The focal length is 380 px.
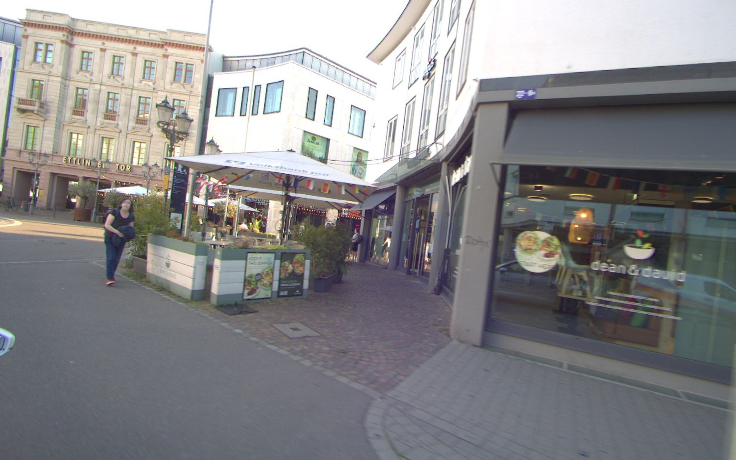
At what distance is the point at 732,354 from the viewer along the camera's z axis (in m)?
8.83

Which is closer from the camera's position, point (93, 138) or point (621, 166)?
point (621, 166)

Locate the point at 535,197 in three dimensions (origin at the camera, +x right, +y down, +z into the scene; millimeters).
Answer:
(3273, -818, 7467)

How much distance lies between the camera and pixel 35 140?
34630mm

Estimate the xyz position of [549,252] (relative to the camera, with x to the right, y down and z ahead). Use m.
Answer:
(2.88, 0.18, 6.06)

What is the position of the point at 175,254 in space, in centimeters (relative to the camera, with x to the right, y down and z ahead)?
(-367, 25, 715)

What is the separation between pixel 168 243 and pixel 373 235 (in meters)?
14.2

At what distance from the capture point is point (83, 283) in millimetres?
7038

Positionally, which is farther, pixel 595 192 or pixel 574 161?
pixel 595 192

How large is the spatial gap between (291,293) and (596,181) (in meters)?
6.01

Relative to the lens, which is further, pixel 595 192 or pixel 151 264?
pixel 151 264

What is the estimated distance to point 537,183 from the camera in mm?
7204

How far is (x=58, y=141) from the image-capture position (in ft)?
114

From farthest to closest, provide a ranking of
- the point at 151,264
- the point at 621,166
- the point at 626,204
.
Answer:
1. the point at 151,264
2. the point at 626,204
3. the point at 621,166

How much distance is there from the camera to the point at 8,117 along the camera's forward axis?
34.9 metres

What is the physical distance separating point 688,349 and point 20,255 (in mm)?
15929

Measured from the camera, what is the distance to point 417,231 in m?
15.6

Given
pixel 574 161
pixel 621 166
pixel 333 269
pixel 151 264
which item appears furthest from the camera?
pixel 333 269

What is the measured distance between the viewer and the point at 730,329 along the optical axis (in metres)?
13.8

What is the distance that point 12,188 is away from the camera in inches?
1354

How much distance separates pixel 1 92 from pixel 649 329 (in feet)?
164

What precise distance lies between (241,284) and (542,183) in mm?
5879

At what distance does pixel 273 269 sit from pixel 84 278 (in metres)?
3.74
